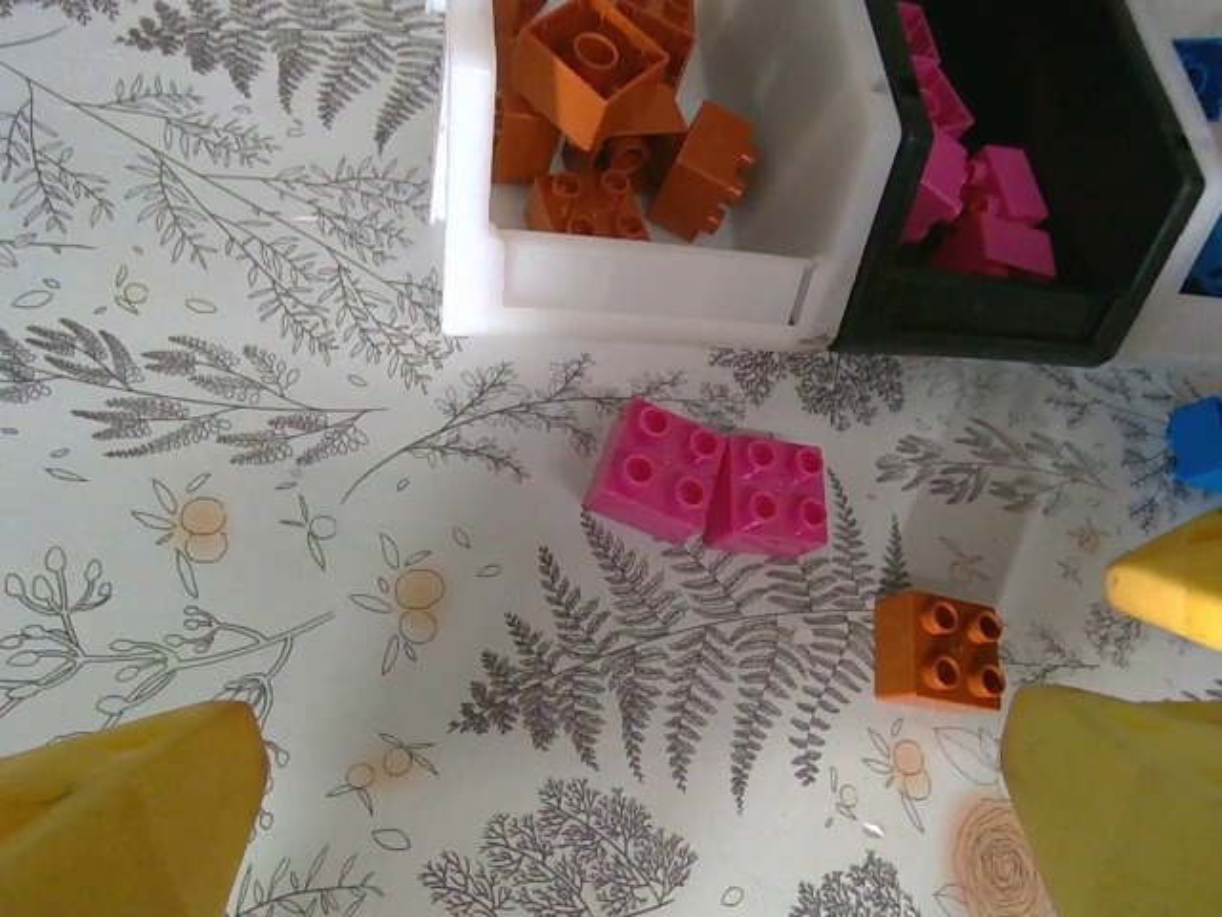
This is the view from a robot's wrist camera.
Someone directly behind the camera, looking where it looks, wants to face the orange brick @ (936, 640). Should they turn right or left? Right.
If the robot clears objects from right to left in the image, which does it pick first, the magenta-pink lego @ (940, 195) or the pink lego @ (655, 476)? The magenta-pink lego.
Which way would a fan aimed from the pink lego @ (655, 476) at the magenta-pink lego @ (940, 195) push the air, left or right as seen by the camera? Right.
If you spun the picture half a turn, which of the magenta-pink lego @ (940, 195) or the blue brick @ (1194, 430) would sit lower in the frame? The magenta-pink lego.
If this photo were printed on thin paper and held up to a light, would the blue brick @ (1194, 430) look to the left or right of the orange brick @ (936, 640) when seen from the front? Right.
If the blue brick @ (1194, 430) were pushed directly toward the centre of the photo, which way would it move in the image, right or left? Left.
